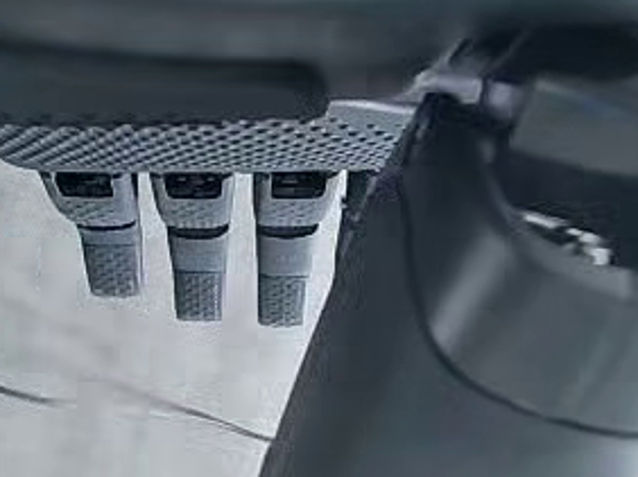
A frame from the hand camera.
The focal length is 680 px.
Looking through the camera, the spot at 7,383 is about 59.7 cm away.
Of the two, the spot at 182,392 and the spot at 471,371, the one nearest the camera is the spot at 471,371.
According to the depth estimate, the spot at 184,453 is 74.6 cm from the camera.
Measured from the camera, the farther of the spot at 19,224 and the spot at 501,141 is the spot at 19,224.
